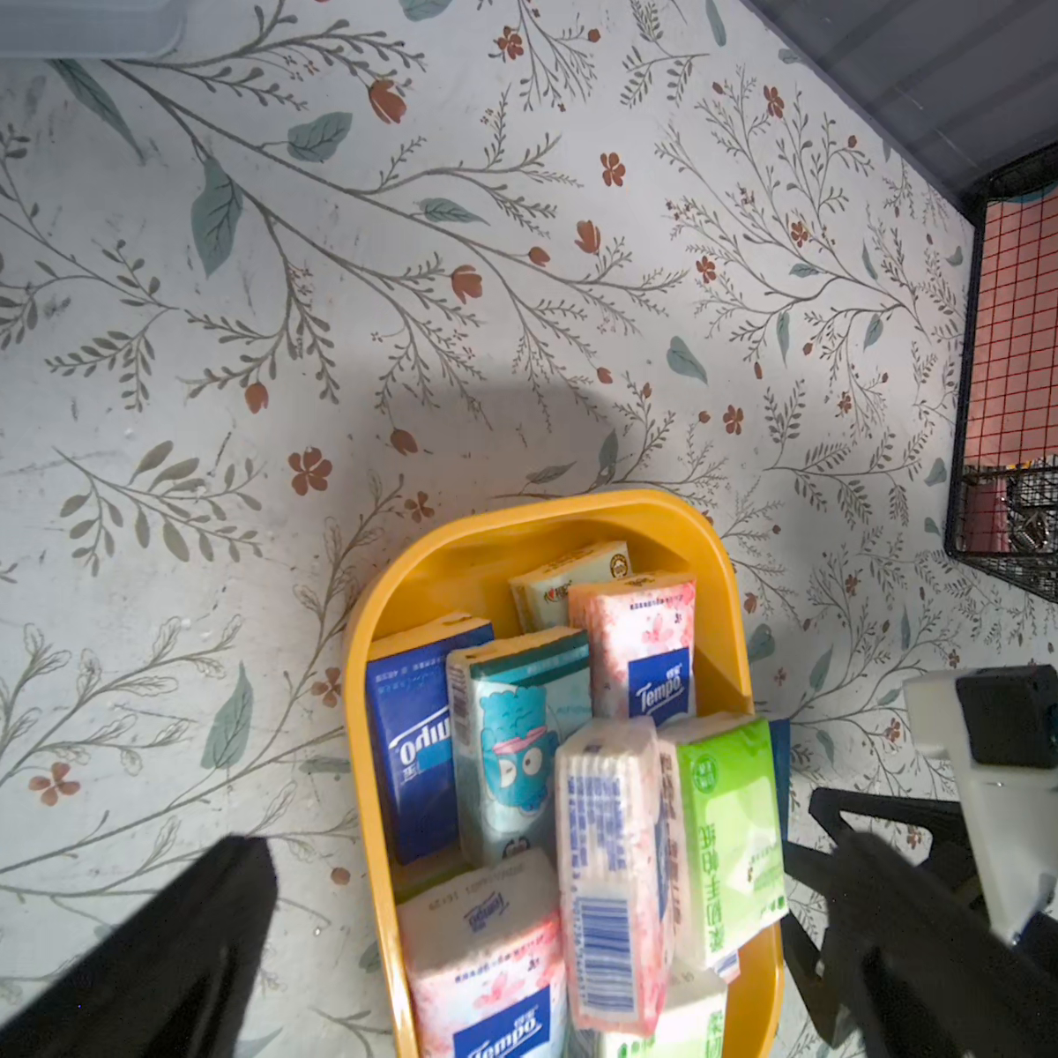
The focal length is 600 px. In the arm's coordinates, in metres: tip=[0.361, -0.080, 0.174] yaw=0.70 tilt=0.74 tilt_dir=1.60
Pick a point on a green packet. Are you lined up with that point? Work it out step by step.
Green packet: pixel (732, 901)
Where the gripper would land, going straight down: (362, 717)
Error right in the picture: about 0.117 m
Error up in the picture: about -0.062 m
Picture right, in the arm's axes = (cos(yaw), sin(yaw)) = (cos(0.70), sin(0.70)) = (0.765, 0.644)
Picture up, in the arm's axes = (-sin(yaw), cos(yaw)) = (-0.644, 0.765)
Move = error right * picture right + error up * picture up = 0.117 * (0.765, 0.644) + (-0.062) * (-0.644, 0.765) = (0.129, 0.028) m
Target = tip + move = (0.361, -0.080) + (0.129, 0.028) = (0.490, -0.052) m
Length of the move = sqrt(0.129^2 + 0.028^2) = 0.132 m
Lined up (within 0.02 m)? 0.132 >= 0.02, so no
